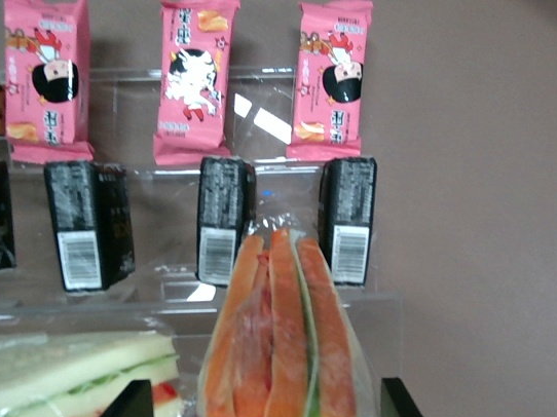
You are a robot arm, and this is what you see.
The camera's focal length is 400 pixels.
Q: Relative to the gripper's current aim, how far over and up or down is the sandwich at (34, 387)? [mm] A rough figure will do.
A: left 102mm and down 9mm
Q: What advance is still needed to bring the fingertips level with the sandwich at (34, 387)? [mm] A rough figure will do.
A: 12mm
